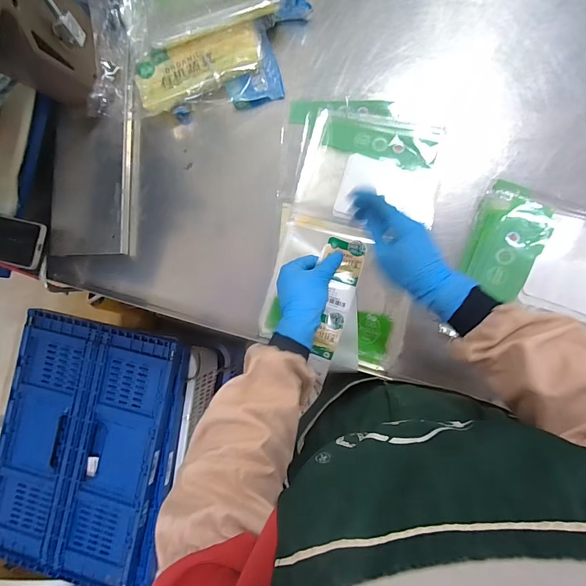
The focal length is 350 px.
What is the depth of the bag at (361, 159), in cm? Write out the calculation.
Edges: (280, 170), (439, 170)
Actual size ≈ 25.2 cm
Size in the image = 439 - 280 = 159 px
Distance from the camera = focal length · actual size / size in the image = 350 · 25.2 / 159 = 55.5 cm
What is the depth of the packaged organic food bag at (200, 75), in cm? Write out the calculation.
Edges: (138, 91), (262, 47)
Actual size ≈ 22.3 cm
Size in the image = √((262 - 138)² + (91 - 47)²) = 132 px
Distance from the camera = focal length · actual size / size in the image = 350 · 22.3 / 132 = 59.1 cm
